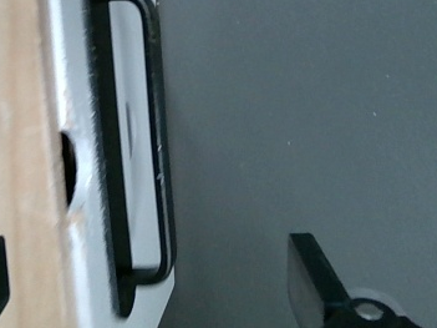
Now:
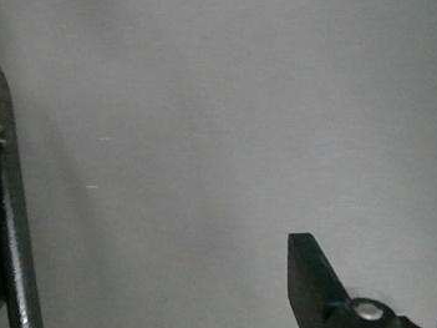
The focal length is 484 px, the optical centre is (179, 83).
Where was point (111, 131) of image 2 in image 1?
[396, 73]
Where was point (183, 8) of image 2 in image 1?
out of view
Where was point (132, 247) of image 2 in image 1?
[406, 169]
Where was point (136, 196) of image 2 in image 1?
[413, 127]
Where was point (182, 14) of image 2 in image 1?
out of view
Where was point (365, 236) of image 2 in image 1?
out of view
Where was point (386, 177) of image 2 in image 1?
out of view
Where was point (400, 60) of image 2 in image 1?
out of view
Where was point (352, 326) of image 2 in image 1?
on the gripper
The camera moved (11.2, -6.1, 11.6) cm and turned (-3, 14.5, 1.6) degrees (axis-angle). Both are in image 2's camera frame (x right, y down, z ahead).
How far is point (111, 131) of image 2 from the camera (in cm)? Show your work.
Same point in image 1: (396, 73)
Lens distortion: small
Corrected for the turn = (396, 73) rotated by (3, -14.5, -1.6) degrees = (261, 45)
Parallax in x = 261 - 111 = 150 px
Pixels from centre = 261 - 179 = 82 px
Depth = (focal length * move right - pixels from centre * move ahead) / parallax = (484 * 11.2 - 82 * 11.6) / 150 = (5420.8 - 951.2) / 150 = 4469.6 / 150 = 29.8 cm
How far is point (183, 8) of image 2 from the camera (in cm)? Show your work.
Same point in image 1: out of view, so can't triangulate
Depth by eye ~ 28.5 cm
